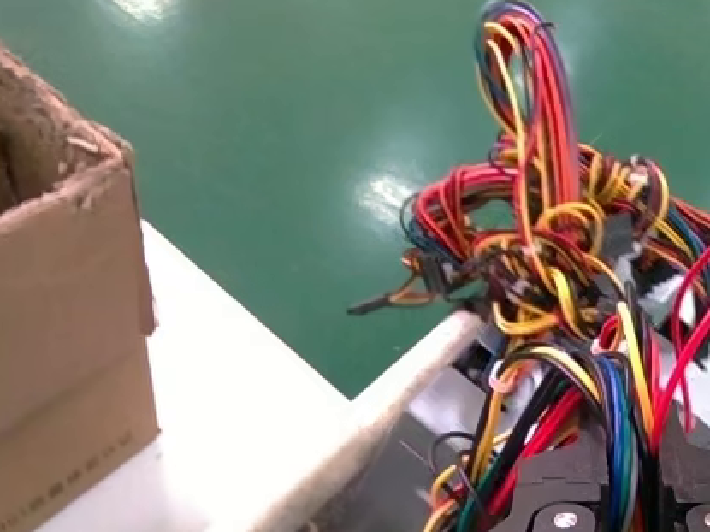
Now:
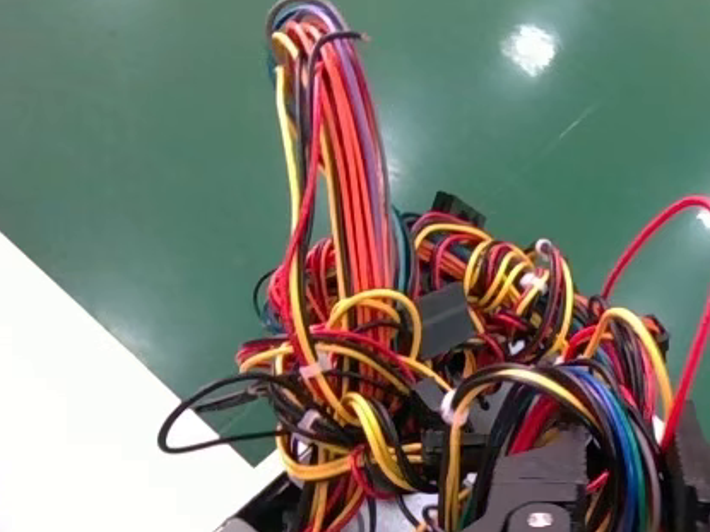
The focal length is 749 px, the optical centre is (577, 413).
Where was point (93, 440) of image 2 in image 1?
[230, 386]
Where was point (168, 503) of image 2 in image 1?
[293, 437]
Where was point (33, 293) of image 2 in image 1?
[174, 269]
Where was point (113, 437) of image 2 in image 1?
[246, 384]
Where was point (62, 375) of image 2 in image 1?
[202, 334]
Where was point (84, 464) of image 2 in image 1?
[225, 405]
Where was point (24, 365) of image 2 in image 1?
[173, 326]
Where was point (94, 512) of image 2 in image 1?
[236, 443]
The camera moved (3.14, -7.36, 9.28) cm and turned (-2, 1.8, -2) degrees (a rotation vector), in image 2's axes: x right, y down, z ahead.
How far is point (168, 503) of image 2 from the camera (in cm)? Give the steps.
Same point in image 1: (293, 437)
Lens distortion: small
Without the rotation = (293, 437) rotated by (2, -1.8, 2) degrees = (266, 401)
Shift in y = 401 - 503 = -102 px
Pixels from centre = 401 - 413 = -12 px
Depth = (focal length * move down - pixels from centre * move ahead) / shift = (749 * (-7.36) - (-12) * 9.28) / (-102) = (-5512.64 - (-111.36)) / (-102) = -5401.28 / (-102) = 53.0 cm
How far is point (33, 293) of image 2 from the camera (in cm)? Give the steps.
Same point in image 1: (174, 269)
Lens distortion: too large to triangulate
Depth by eye: about 54.9 cm
